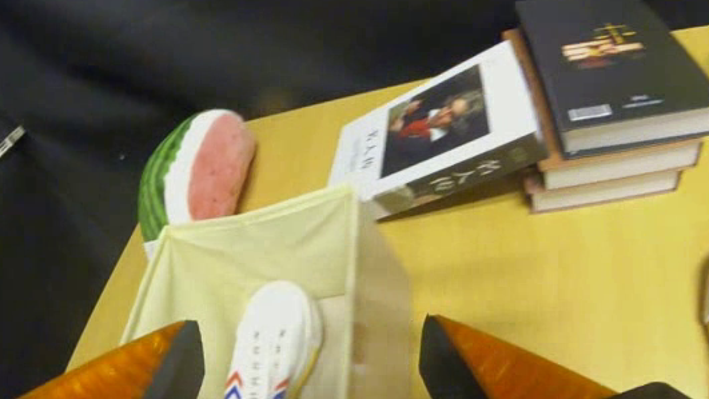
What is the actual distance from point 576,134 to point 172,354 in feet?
1.188

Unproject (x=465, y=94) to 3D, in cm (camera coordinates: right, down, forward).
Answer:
(12.8, -13.4, 47.3)

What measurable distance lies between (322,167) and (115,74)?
546 mm

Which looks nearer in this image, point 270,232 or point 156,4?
point 270,232

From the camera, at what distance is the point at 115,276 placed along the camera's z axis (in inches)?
26.07

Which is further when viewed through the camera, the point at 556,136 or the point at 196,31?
the point at 196,31

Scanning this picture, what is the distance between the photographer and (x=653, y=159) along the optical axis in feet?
1.155

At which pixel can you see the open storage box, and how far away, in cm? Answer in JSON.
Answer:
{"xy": [369, 327], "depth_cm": 28.5}

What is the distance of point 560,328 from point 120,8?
0.906 m

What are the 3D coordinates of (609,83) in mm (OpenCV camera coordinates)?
(251, -120, 360)

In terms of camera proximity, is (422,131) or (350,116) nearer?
(422,131)

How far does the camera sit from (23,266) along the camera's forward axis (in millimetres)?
827

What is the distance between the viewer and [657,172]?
36.6cm

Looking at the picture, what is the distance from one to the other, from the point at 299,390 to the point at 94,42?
0.838 m

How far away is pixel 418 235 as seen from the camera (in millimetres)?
492

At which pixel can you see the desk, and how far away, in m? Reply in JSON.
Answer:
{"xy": [582, 260], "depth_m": 0.387}

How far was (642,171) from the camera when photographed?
366 millimetres

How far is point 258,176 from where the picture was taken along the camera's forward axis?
70.0 cm

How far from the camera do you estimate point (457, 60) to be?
0.761 meters
